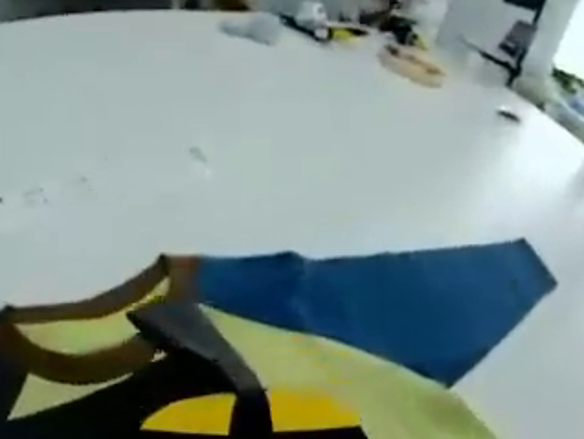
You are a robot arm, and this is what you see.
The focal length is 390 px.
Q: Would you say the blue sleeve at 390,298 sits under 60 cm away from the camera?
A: Yes.
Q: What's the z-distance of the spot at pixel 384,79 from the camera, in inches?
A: Approx. 32.2 in.
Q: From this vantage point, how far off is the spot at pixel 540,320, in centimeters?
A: Approx. 35.4 cm.
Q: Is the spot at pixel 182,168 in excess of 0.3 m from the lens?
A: Yes.
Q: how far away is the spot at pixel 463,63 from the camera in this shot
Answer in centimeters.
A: Approx. 146.6 cm.
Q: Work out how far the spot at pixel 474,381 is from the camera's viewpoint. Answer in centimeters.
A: Approx. 27.2 cm.
